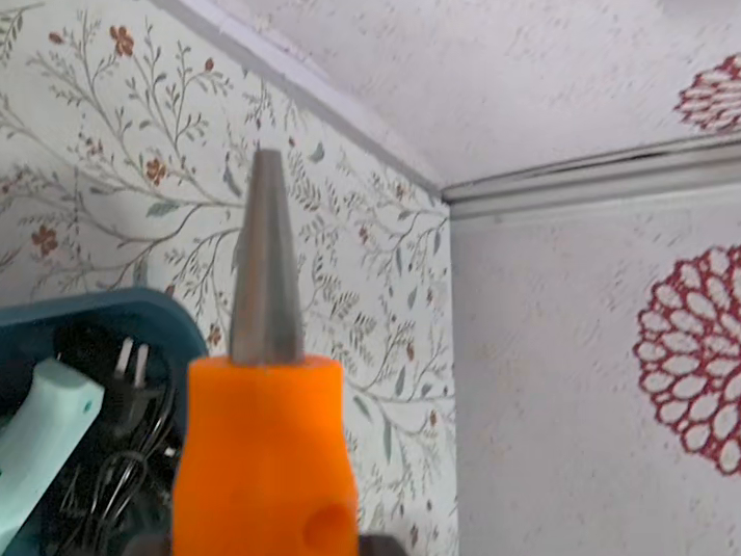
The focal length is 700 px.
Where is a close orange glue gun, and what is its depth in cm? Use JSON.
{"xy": [261, 532], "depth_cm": 7.6}
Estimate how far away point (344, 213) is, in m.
0.580
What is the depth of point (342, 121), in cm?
59.8
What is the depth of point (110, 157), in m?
0.384
